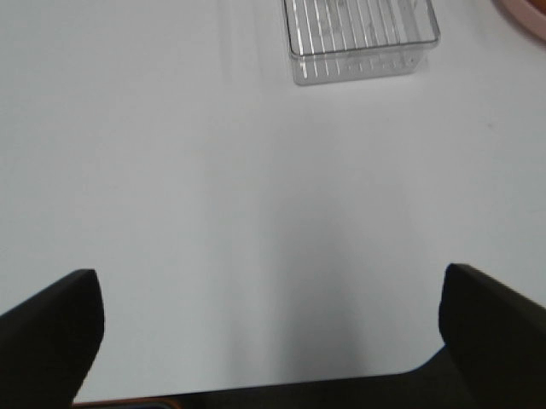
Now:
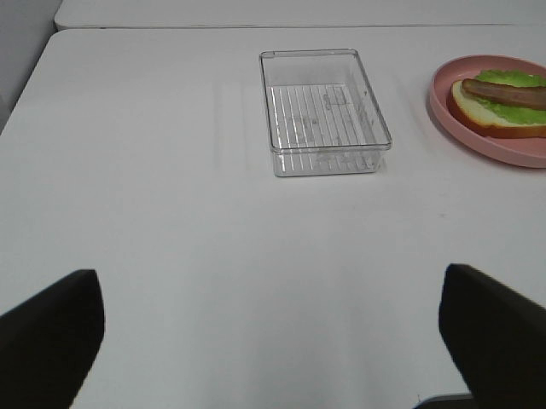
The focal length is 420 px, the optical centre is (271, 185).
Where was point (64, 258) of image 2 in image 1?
[71, 197]
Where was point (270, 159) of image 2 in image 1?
[288, 63]
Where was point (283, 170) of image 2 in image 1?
[305, 77]
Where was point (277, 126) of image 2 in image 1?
[295, 14]
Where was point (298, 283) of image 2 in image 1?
[325, 216]
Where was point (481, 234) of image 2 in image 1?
[537, 148]
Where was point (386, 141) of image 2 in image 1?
[432, 35]
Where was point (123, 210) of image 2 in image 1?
[125, 137]
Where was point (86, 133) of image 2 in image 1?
[69, 37]
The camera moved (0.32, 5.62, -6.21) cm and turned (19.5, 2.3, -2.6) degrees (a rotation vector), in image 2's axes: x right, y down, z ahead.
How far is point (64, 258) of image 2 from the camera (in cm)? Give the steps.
In image 1: (71, 197)
Lens distortion: small
Corrected for the turn = (71, 197) rotated by (-19.5, -2.3, 2.6) degrees = (31, 338)
Disparity in y = 338 - 258 = 80 px
Pixels from centre = 338 - 185 = 153 px
Depth = (focal length * move down - pixels from centre * move ahead) / disparity = (420 * 5.62 - 153 * (-6.21)) / 80 = (2360.4 - (-950.13)) / 80 = 3310.53 / 80 = 41.4 cm
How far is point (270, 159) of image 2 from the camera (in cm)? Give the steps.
In image 1: (288, 63)
Lens distortion: small
Corrected for the turn = (288, 63) rotated by (-19.5, -2.3, 2.6) degrees = (273, 210)
Disparity in y = 210 - 159 = 51 px
Pixels from centre = 210 - 185 = 25 px
Depth = (focal length * move down - pixels from centre * move ahead) / disparity = (420 * 5.62 - 25 * (-6.21)) / 51 = (2360.4 - (-155.25)) / 51 = 2515.65 / 51 = 49.3 cm
